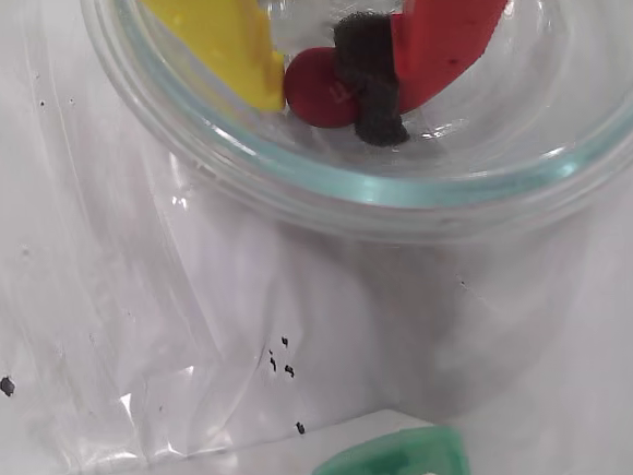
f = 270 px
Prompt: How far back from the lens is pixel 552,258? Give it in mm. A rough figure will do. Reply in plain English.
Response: Estimated at 100mm.

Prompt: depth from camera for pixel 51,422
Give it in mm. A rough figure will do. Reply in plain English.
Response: About 115mm.

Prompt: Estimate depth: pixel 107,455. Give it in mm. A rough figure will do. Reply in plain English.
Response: I'd say 112mm.

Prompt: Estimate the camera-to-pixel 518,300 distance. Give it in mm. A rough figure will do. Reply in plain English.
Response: That's 104mm.

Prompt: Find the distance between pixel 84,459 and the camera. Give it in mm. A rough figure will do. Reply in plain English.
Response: Its depth is about 113mm.

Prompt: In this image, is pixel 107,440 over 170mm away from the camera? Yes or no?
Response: No

